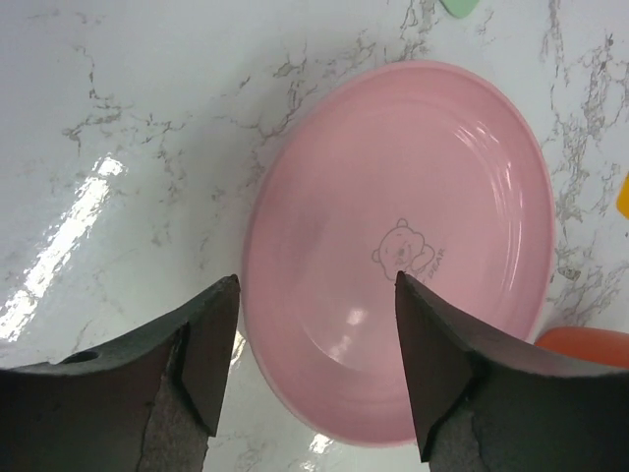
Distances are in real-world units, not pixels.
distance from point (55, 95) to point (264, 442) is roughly 19.5 cm
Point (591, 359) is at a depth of 24.4 cm.
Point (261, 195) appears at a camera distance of 17.7 cm.
